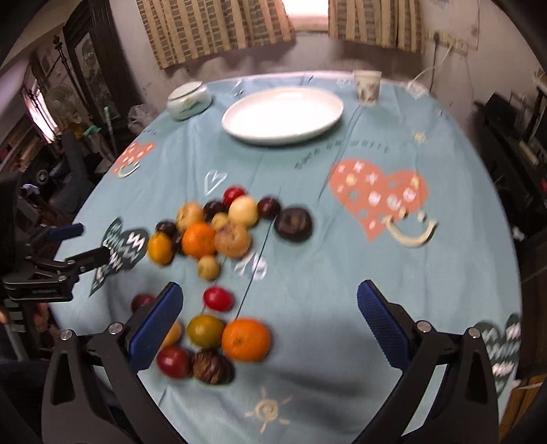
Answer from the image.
Were the paper cup at [367, 80] exchanged with an item placed at the very middle of the picture, in which direction, left or right, would the paper cup at [367, 80] be carried? Answer: left
If depth is the z coordinate along the optical axis, pointing away from the lens, is the depth of the dark brown knobbly fruit at [293, 224] lower than that of the paper cup at [367, 80]? Answer: yes
